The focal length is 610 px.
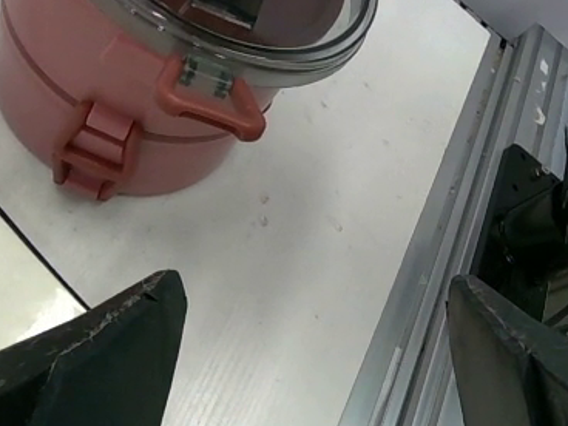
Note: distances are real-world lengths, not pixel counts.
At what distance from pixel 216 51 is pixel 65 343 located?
145 millimetres

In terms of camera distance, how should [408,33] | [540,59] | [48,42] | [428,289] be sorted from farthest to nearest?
[540,59], [408,33], [428,289], [48,42]

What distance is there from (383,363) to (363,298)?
0.04m

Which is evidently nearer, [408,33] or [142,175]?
[142,175]

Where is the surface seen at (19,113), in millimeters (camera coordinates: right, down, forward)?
(-133, -50, 317)

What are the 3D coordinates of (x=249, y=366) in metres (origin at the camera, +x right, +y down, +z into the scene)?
(-0.019, 0.086, 0.342)

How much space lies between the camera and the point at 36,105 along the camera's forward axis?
0.30 meters

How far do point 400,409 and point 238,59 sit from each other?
25.2 centimetres

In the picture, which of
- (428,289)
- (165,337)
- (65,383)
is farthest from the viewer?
(428,289)

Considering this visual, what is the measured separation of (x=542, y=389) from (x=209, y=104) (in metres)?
0.15

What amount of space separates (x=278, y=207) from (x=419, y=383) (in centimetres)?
14.7

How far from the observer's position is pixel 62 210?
0.33 m

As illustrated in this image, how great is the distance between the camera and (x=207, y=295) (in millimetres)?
348

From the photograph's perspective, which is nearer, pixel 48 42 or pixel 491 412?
pixel 491 412

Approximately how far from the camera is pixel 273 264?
1.233ft

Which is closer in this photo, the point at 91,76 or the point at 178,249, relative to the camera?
the point at 91,76

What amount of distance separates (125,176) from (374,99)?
0.24 meters

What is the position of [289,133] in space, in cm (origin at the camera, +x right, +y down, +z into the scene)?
(0.4, -5.5, 42.4)

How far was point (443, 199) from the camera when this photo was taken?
0.47 meters

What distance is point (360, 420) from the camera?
360 mm

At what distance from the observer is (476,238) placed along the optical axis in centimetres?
46.5

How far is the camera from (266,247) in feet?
1.24

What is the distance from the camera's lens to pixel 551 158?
55.7 centimetres
